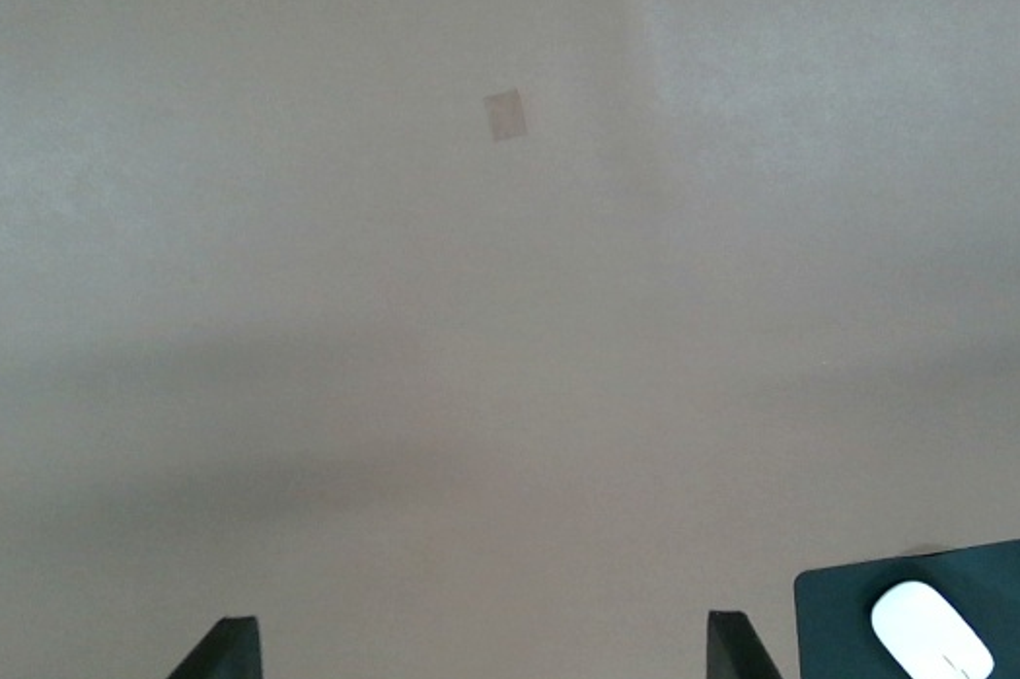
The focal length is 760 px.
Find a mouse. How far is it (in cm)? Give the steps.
Pixel: (925, 635)
Endpoints: (900, 667), (959, 615)
Apparent size = √((959 - 900)² + (667 - 615)²) = 79 px
Physical size ≈ 5.8 cm
Depth = focal length · physical size / apparent size = 760 · 5.8 / 79 = 55.8 cm
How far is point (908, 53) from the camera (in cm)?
50.2
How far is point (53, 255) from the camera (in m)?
0.498
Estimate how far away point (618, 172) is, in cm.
50.7
